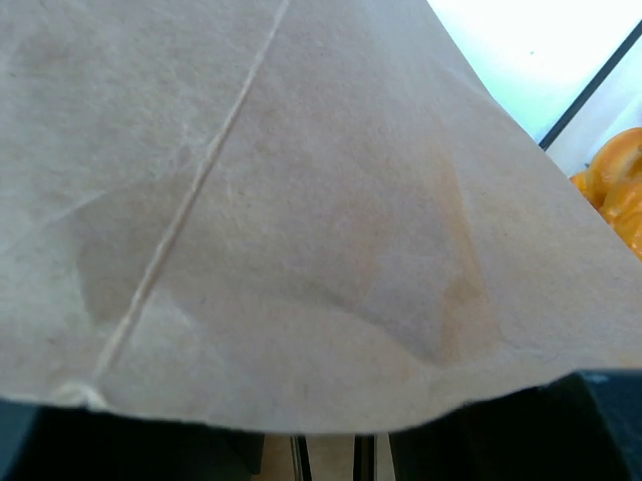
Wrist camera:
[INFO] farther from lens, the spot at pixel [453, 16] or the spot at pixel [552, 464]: The spot at pixel [453, 16].
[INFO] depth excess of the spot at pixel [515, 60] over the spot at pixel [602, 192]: 6.6 centimeters.
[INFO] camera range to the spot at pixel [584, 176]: 21.6 centimeters.
